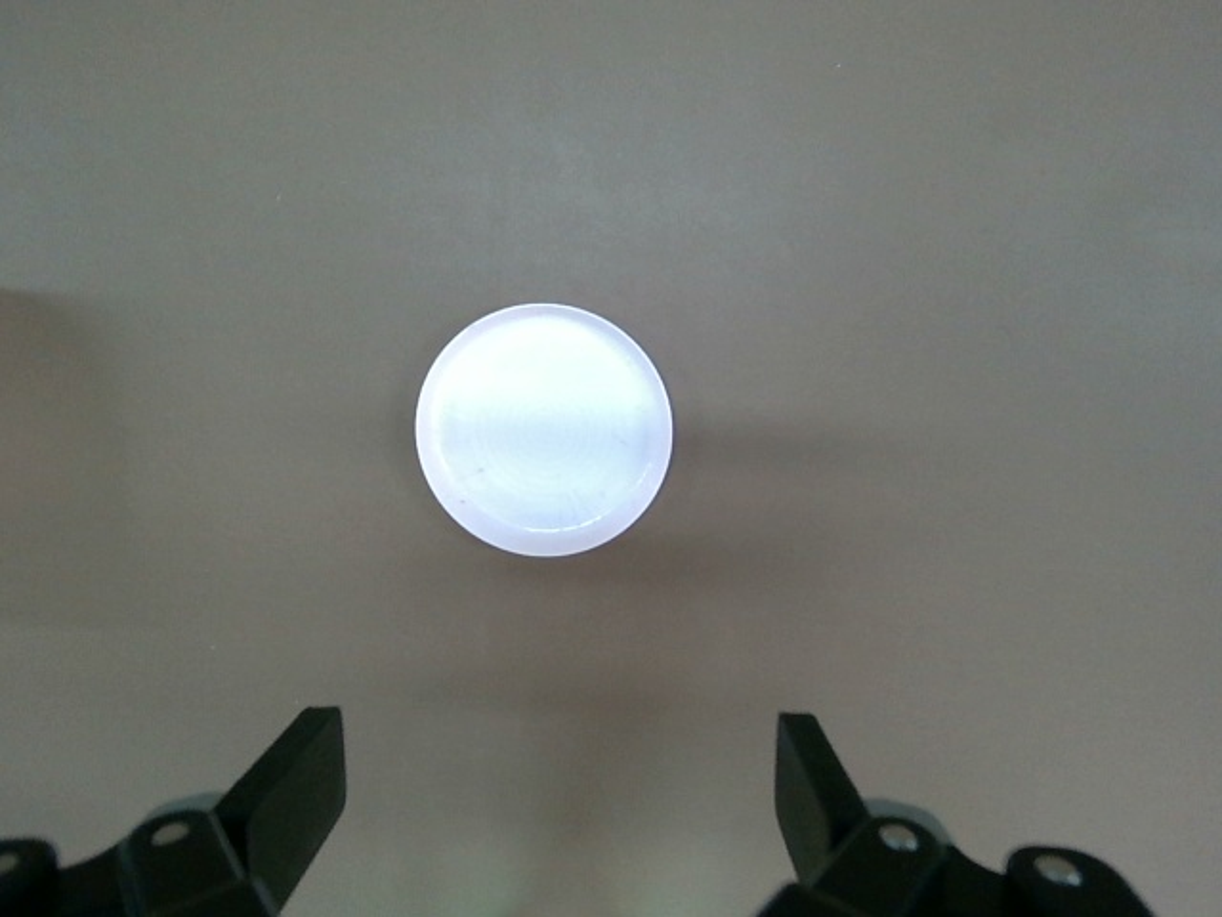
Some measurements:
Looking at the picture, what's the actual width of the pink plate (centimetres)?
roughly 18.7 cm

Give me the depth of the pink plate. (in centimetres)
roughly 54.5 cm

